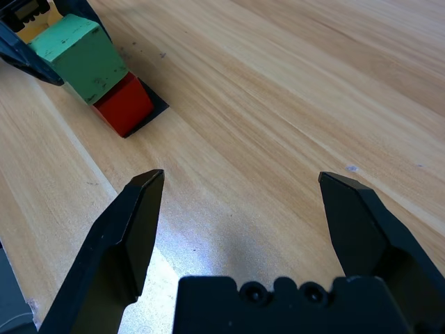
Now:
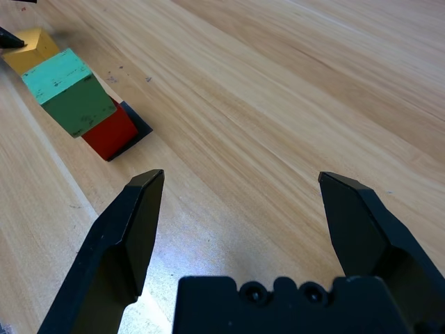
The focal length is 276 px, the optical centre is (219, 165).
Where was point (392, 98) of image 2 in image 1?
[421, 69]
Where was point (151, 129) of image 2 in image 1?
[167, 105]
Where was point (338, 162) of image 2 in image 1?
[365, 135]
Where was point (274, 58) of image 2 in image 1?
[293, 31]
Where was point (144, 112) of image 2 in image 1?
[160, 88]
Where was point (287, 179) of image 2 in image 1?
[311, 153]
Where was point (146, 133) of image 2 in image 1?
[162, 109]
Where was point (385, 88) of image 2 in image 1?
[413, 58]
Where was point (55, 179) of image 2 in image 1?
[71, 156]
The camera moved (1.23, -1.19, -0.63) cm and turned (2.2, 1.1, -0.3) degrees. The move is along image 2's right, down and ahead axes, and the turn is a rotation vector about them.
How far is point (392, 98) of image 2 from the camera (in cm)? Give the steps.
In image 1: (421, 69)
Lens distortion: small
With the camera's turn undone = (421, 69) rotated by (-2.2, -1.1, 0.3) degrees = (411, 83)
Parallax in x = 411 - 392 = 19 px
Pixels from centre = 411 - 219 = 192 px
Depth = (focal length · move right - pixels from centre · move ahead) / parallax = (276 · 1.23 - 192 · (-0.63)) / 19 = (339.48 - (-120.96)) / 19 = 460.44 / 19 = 24.2 cm
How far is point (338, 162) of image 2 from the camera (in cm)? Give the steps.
In image 1: (365, 135)
Lens distortion: small
With the camera's turn undone = (365, 135) rotated by (-2.2, -1.1, 0.3) degrees = (358, 147)
Parallax in x = 358 - 338 = 20 px
Pixels from centre = 358 - 219 = 139 px
Depth = (focal length · move right - pixels from centre · move ahead) / parallax = (276 · 1.23 - 139 · (-0.63)) / 20 = (339.48 - (-87.57)) / 20 = 427.05 / 20 = 21.4 cm
